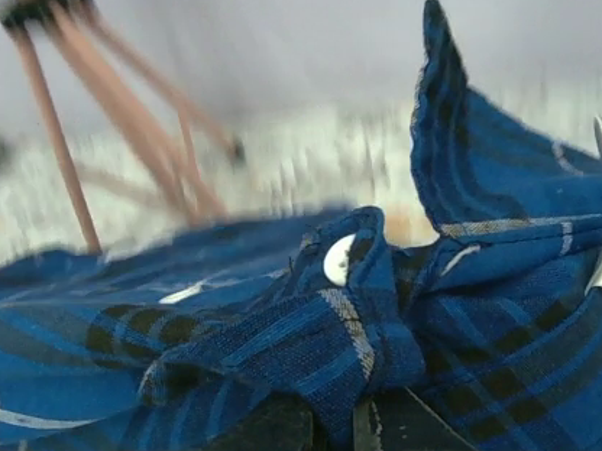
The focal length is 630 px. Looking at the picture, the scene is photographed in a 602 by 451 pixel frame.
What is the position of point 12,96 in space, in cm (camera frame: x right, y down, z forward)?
(-40.5, -18.1, 92.3)

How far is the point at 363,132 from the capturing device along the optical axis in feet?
2.45

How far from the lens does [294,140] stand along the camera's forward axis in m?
0.78

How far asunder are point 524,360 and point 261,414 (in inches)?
2.84

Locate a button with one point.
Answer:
(339, 259)

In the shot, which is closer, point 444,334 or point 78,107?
point 444,334

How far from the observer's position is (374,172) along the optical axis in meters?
0.70

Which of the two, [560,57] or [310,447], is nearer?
[310,447]

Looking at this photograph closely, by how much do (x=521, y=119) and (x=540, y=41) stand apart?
82 millimetres

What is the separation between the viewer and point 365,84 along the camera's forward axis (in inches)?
29.98

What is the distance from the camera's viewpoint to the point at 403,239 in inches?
24.60

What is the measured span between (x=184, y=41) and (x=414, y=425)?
29.43 inches

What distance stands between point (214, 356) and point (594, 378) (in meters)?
0.09

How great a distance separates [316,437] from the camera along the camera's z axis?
0.09 m

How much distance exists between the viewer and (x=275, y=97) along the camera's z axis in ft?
2.67

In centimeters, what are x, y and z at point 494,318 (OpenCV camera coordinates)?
(4.5, 2.1, 14.0)

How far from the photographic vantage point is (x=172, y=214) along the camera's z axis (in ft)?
2.49
